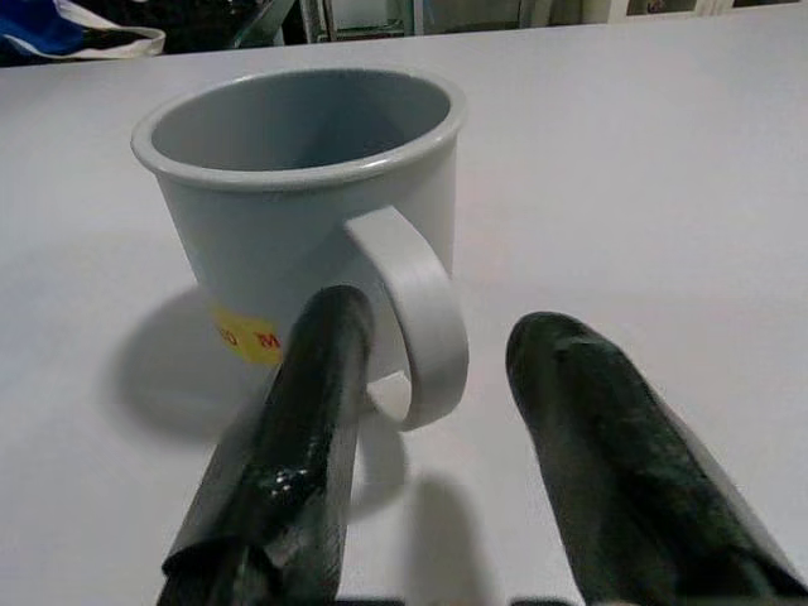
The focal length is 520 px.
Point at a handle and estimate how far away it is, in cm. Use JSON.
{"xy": [410, 270], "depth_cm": 10.3}
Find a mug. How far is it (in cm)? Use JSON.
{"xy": [307, 182], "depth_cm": 10.6}
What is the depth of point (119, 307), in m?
0.20
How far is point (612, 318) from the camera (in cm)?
18.0
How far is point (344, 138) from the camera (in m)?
0.18
